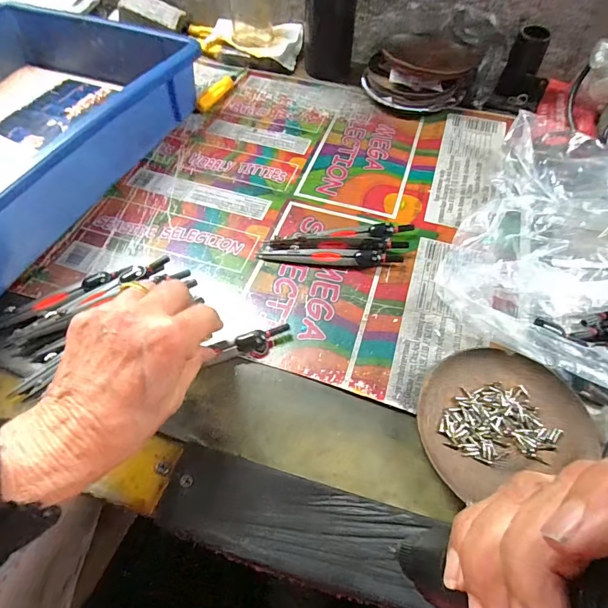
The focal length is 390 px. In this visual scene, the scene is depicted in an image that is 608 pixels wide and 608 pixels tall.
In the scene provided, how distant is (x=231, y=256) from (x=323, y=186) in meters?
0.133

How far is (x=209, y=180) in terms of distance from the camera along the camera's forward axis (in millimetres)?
423

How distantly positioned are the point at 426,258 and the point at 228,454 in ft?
0.785

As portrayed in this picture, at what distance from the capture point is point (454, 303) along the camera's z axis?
30.6cm

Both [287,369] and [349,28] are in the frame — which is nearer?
[287,369]

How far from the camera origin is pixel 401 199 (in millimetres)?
408

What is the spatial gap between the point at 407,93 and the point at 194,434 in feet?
1.539

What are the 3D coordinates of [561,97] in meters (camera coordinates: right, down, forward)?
(0.333, -0.267, 0.505)

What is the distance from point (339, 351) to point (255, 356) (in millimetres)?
66

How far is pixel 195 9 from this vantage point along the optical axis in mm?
588

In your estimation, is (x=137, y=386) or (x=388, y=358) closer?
(x=137, y=386)

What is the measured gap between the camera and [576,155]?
0.404 meters

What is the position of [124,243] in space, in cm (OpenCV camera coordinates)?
(-16.8, -5.7, 36.7)

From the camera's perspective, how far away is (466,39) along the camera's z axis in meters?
0.508

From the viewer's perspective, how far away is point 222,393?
0.284 m

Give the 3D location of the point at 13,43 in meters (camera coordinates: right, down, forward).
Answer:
(-0.374, -0.335, 0.502)

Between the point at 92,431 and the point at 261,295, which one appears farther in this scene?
the point at 261,295

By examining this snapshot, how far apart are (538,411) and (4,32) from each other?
2.346ft

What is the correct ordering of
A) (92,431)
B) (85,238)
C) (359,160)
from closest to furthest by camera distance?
(92,431)
(85,238)
(359,160)

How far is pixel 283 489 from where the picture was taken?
0.243 meters

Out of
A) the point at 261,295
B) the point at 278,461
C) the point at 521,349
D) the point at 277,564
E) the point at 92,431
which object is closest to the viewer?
the point at 92,431

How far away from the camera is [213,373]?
0.955ft

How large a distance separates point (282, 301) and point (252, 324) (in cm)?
3.4
